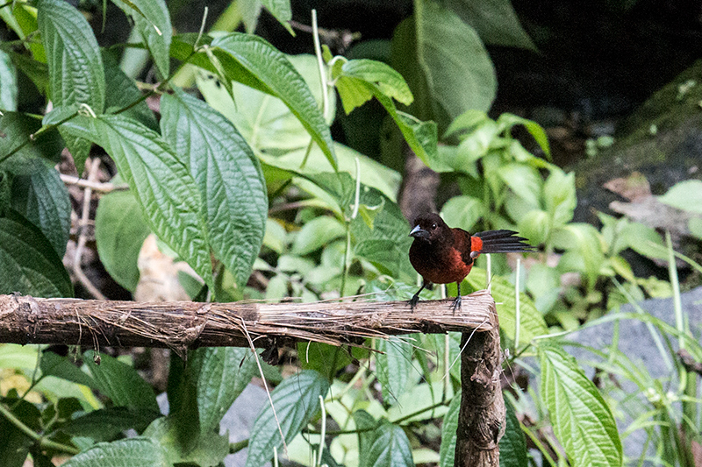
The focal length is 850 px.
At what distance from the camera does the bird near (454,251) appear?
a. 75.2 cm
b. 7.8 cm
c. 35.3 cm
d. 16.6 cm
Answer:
a.
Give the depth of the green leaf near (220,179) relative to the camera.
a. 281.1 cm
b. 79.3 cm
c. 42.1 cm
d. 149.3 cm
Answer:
b.
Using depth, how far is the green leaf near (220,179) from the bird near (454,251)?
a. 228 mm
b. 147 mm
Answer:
a.
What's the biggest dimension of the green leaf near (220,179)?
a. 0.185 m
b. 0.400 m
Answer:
a.
